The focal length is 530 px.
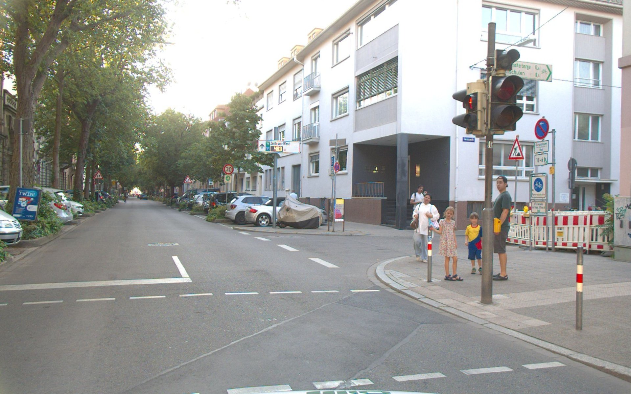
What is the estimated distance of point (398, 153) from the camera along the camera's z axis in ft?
76.6

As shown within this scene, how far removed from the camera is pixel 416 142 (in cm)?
2687

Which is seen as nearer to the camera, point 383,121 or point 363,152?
point 383,121

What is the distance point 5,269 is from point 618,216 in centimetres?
1329

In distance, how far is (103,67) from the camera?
22937 mm

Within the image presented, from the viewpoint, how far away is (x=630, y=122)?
500 inches

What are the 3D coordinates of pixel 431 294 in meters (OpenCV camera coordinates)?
(1.75, 1.52, 8.39)

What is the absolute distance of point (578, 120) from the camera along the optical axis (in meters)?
28.9

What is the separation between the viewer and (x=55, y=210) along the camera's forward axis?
16.6m

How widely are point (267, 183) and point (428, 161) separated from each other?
22.7 meters

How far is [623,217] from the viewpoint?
12.3 metres

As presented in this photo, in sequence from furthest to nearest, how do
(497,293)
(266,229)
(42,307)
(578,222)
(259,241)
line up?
(266,229) → (259,241) → (578,222) → (497,293) → (42,307)

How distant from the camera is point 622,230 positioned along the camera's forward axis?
12315 millimetres

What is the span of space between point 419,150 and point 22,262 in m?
19.3

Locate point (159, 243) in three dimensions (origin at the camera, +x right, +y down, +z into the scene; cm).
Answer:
(-465, 137, 1532)

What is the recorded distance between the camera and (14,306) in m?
7.01

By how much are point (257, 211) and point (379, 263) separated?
13325 millimetres

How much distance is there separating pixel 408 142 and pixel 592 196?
32.4 feet

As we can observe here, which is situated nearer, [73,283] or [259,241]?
[73,283]

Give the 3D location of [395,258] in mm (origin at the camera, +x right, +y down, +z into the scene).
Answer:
(1783, 1474, 12674)

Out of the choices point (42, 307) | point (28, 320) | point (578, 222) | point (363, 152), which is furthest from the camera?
point (363, 152)

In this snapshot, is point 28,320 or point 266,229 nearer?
point 28,320

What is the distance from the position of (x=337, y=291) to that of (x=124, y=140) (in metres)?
40.1
